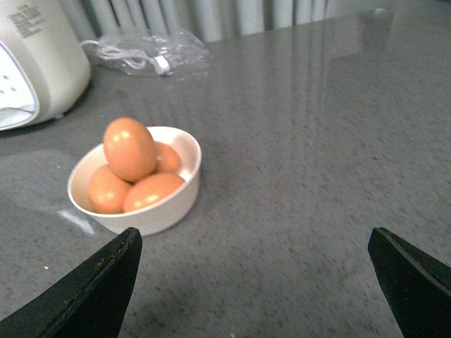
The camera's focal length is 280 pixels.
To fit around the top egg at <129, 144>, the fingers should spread 4 centimeters.
